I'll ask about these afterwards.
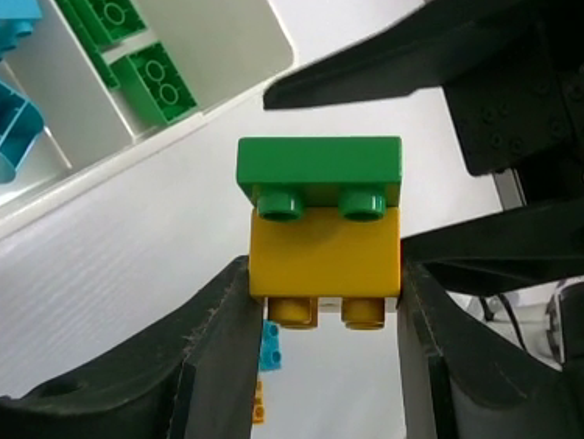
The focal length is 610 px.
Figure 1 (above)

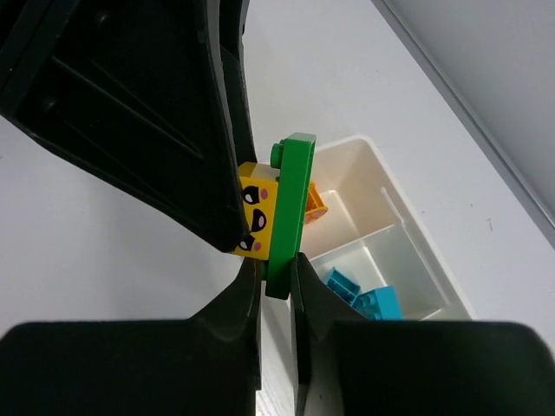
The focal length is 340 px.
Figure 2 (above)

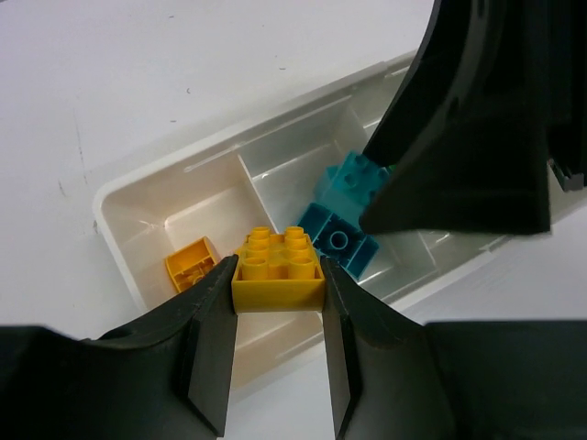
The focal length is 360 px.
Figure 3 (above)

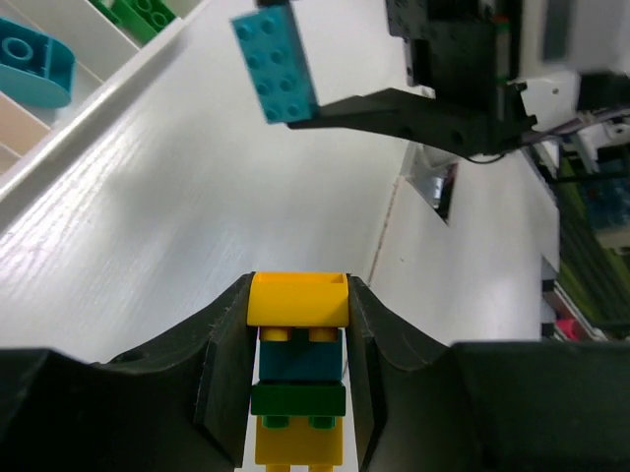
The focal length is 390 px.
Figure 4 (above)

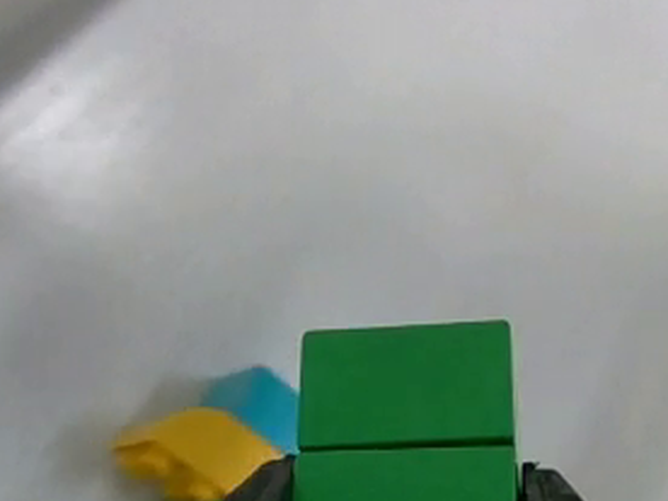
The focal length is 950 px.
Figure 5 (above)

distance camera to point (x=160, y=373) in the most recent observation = 11.8 inches
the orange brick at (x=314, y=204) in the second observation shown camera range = 13.5 inches
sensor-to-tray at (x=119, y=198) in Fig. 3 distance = 8.4 inches
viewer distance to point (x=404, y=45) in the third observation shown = 13.3 inches
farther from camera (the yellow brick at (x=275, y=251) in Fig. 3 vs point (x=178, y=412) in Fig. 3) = the yellow brick at (x=275, y=251) in Fig. 3
